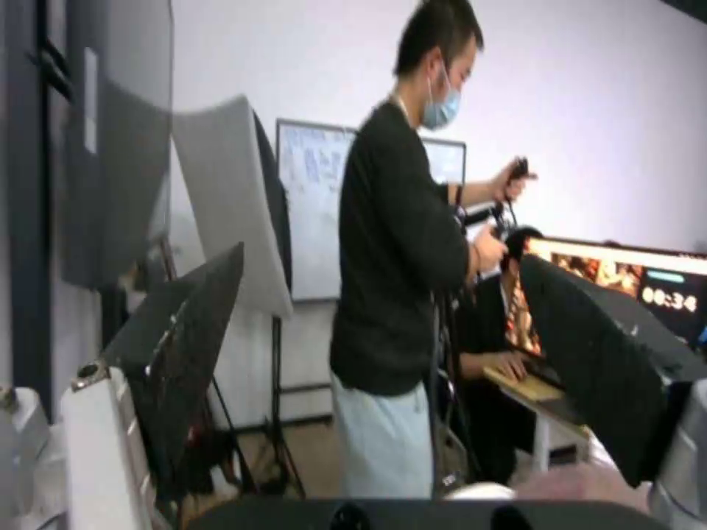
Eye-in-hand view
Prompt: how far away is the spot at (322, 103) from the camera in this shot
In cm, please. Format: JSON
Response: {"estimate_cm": 257.4}

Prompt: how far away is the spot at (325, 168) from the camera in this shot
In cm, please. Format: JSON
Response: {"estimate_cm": 246.4}

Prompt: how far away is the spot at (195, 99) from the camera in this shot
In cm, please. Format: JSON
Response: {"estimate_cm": 235.0}

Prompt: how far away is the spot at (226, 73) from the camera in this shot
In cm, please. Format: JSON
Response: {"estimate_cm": 239.7}

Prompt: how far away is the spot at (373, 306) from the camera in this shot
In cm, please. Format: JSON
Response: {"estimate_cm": 100.6}

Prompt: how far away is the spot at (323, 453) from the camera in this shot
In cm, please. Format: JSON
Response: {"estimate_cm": 241.6}

